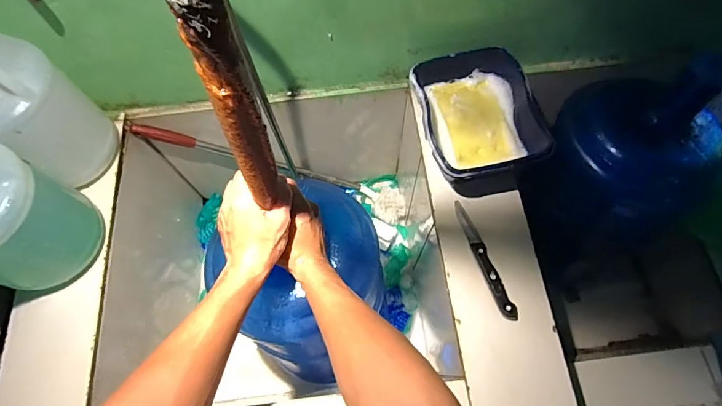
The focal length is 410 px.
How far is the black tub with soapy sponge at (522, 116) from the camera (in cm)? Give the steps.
Opposite edges: (456, 53), (510, 190)
True span parallel to the image plane ≈ 22.3 cm
Span in pixels = √((510 − 456)² + (190 − 53)²) = 147 px
Depth = focal length × true span / span in pixels = 410 × 22.3 / 147 = 62.2 cm
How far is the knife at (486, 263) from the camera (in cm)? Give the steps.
Opposite edges: (455, 202), (515, 321)
True span parallel to the image plane ≈ 18.8 cm
Span in pixels = √((515 − 455)² + (321 − 202)²) = 133 px
Depth = focal length × true span / span in pixels = 410 × 18.8 / 133 = 58.0 cm
